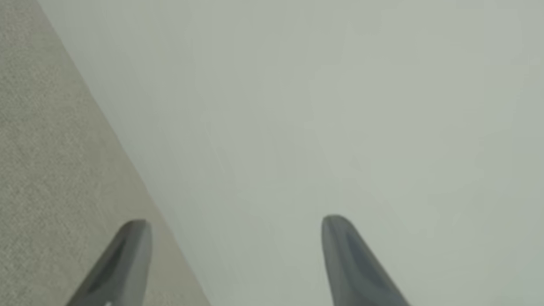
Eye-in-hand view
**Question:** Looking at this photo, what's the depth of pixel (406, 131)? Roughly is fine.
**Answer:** Around 69cm

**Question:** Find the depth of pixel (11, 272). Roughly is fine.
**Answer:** Around 22cm

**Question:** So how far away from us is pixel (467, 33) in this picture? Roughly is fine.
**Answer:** Around 63cm

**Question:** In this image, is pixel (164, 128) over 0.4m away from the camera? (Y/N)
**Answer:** Y

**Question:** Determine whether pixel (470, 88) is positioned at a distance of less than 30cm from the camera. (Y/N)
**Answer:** N

